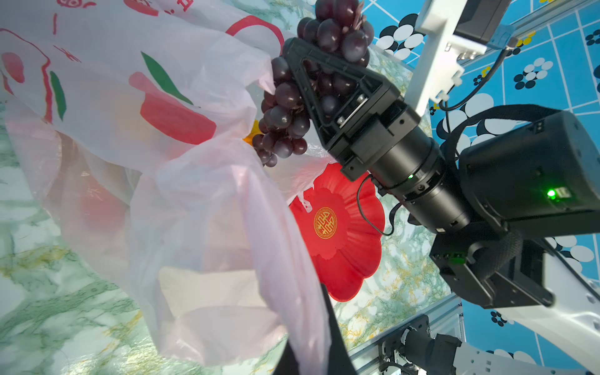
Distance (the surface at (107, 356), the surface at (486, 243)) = 16.2 inches
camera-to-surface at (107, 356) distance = 9.7 inches
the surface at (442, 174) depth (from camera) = 6.9 inches
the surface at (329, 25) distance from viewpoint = 5.8 inches
